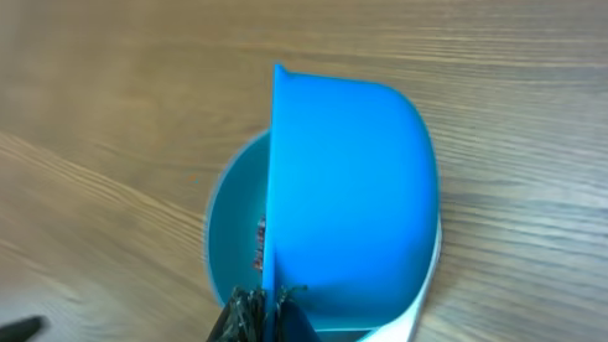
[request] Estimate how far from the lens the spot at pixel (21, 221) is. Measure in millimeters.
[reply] ~613mm.
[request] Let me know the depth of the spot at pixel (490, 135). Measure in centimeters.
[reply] ~34.5cm.
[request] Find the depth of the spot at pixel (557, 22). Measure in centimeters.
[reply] ~34.3cm.
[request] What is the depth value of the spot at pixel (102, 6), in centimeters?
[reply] ~65.3cm.
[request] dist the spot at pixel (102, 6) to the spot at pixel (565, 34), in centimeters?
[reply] ~65.9cm.
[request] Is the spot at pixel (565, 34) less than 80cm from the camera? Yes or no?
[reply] Yes.
